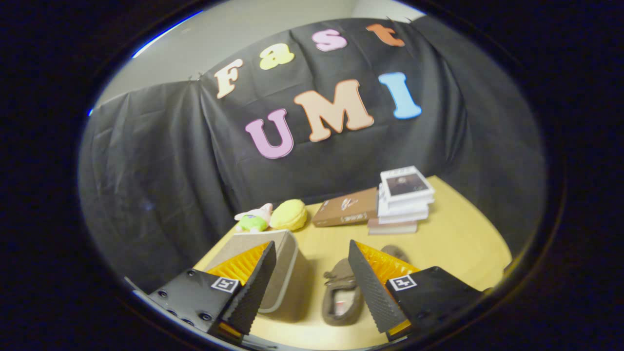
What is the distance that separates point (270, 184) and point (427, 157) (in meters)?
1.01

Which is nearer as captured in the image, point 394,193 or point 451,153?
point 394,193

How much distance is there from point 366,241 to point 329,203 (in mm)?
324

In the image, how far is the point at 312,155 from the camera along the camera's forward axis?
0.96 meters

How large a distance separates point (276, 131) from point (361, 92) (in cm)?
57.7

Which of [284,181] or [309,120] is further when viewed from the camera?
[284,181]

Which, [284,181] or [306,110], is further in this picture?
[284,181]

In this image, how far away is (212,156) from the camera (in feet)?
3.29

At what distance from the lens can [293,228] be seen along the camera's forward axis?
660 mm

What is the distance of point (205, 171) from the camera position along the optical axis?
964 millimetres

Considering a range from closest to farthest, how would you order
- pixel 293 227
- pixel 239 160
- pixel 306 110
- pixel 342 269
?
pixel 342 269
pixel 293 227
pixel 306 110
pixel 239 160

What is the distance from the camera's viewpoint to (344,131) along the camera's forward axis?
86.8cm

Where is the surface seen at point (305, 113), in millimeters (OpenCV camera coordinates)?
(-66, -462, 860)

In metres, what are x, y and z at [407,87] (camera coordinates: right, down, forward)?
(0.513, -0.606, 0.638)

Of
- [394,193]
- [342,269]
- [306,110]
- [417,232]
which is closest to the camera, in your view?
[342,269]

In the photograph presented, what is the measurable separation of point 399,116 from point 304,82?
594mm

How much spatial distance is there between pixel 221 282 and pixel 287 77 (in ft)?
3.55

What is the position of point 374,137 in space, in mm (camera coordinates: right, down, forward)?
(326, -287, 836)

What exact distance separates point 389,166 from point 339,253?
649 mm

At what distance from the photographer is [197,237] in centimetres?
80.9

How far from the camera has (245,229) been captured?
0.70 metres

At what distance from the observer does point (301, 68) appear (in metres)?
0.74

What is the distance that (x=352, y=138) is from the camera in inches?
34.37
